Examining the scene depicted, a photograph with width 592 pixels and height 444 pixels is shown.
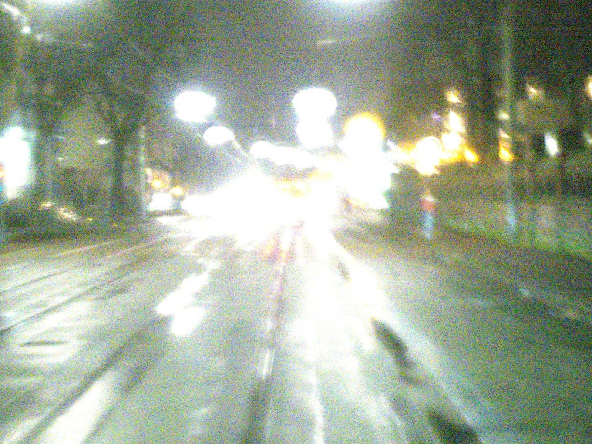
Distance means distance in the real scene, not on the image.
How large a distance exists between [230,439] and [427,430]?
4.15 feet

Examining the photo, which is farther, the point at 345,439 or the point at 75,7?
the point at 75,7

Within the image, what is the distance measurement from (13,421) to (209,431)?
1394 mm

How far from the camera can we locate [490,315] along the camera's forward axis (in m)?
15.6

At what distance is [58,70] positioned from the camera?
48.4 m

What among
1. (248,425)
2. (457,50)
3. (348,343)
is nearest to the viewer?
(248,425)

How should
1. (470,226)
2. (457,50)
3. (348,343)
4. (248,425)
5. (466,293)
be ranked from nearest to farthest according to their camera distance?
(248,425) → (348,343) → (466,293) → (470,226) → (457,50)

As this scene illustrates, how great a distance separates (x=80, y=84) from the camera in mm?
48962

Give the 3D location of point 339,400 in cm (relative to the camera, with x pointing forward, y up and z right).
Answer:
(922, -129, 32)

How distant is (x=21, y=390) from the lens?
9.64 m

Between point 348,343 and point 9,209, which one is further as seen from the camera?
point 9,209

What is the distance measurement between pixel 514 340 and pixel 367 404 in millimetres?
4409

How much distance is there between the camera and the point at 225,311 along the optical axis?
51.6ft

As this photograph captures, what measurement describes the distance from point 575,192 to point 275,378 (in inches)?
778

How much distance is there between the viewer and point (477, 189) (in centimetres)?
4560

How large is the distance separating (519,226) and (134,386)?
2602 cm

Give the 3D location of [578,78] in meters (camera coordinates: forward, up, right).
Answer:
(41.64, 4.69, 9.29)

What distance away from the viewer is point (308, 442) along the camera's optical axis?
7698mm

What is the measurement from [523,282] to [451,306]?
4223mm

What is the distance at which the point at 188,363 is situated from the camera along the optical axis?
1131cm

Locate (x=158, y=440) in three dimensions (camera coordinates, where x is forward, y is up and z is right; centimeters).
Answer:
(794, -136, -86)

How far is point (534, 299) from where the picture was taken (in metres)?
19.1

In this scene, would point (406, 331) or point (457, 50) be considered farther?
point (457, 50)
